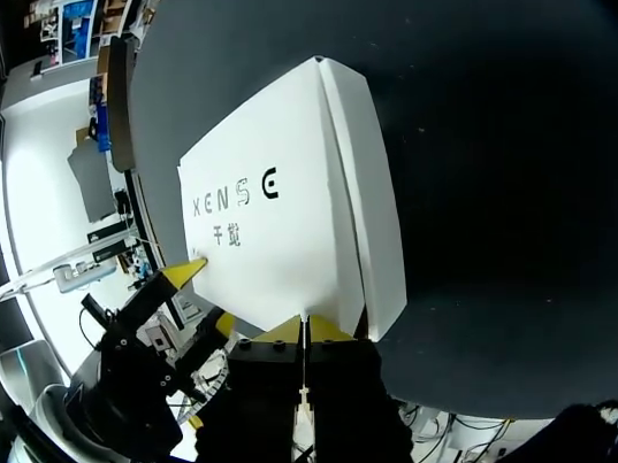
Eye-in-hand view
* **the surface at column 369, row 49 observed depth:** 0.103 m
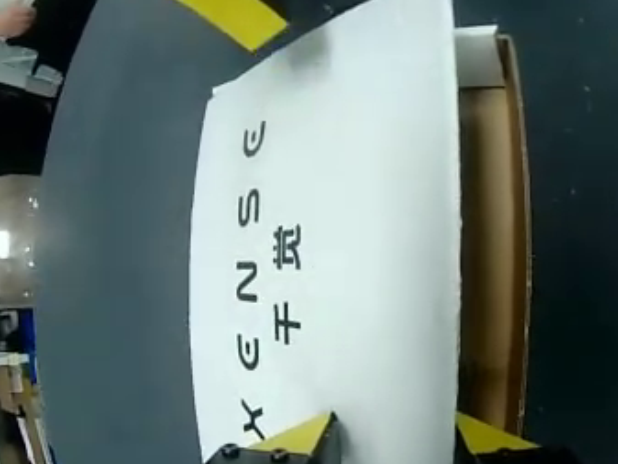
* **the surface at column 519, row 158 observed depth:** 0.140 m
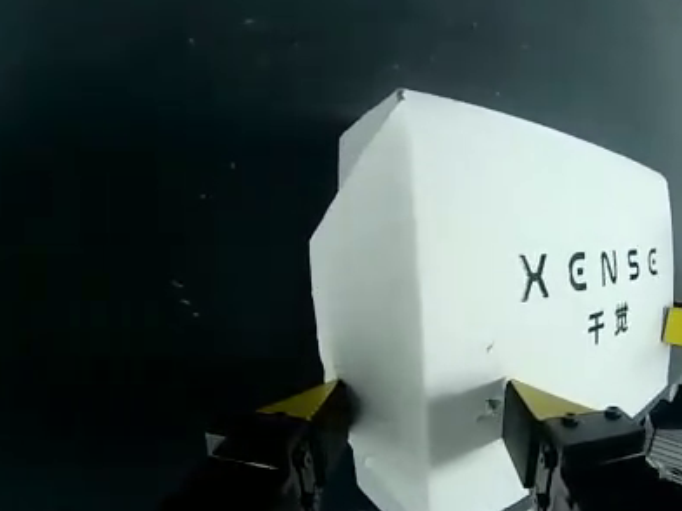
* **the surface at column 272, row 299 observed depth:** 0.121 m
